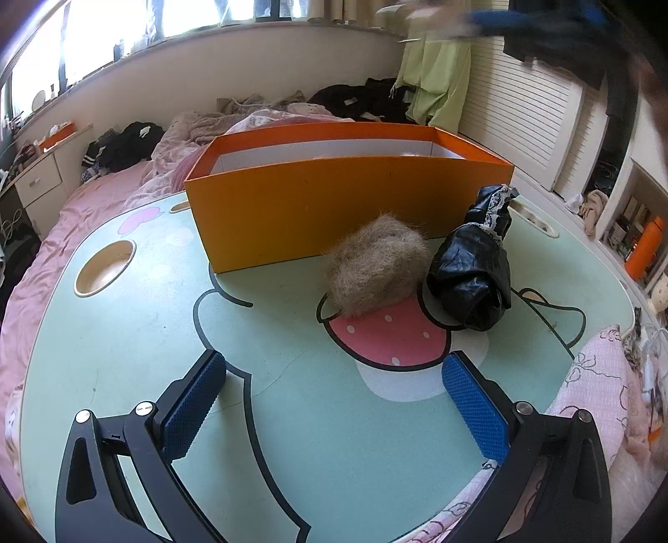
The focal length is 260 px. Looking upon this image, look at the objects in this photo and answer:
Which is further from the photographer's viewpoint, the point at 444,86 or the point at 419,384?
the point at 444,86

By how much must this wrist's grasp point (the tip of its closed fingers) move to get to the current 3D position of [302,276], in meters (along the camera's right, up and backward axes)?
(-0.021, 0.037, -0.031)

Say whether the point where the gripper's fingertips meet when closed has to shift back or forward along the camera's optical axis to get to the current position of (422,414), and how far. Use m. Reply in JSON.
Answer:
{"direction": "back", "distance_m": 0.027}

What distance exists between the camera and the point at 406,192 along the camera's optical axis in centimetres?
15.5

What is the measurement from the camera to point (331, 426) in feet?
0.330

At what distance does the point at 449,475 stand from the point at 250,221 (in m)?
0.166

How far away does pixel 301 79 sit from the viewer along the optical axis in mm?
981

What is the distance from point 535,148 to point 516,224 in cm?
80.1

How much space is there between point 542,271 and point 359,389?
18.9cm

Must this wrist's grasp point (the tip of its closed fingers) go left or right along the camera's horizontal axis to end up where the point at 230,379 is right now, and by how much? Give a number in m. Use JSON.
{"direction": "left", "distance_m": 0.052}

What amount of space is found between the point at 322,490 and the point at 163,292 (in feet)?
0.512

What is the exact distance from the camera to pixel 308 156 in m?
0.233

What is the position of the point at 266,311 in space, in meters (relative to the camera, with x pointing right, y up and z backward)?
(-0.040, -0.018, -0.143)

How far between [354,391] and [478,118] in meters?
1.196

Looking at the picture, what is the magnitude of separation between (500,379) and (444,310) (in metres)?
0.054

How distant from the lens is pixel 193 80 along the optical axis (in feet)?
2.587

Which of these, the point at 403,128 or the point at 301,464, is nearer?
the point at 301,464

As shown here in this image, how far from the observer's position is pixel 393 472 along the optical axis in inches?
3.35

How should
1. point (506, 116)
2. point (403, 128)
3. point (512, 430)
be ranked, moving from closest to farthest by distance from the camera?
point (512, 430) → point (403, 128) → point (506, 116)

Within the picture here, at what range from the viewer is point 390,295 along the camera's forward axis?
13.8 centimetres

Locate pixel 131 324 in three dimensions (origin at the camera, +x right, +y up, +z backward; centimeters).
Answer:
(-13.6, -3.0, -13.0)

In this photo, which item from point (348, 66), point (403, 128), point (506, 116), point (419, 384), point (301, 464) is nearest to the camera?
point (301, 464)

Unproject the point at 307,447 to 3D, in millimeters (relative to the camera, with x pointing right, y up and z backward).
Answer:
(-12, -72, -93)

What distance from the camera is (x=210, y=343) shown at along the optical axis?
0.127m

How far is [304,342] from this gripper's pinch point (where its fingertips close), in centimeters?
1.6

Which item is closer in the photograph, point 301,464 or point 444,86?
point 301,464

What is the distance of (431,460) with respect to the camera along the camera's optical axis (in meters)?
0.087
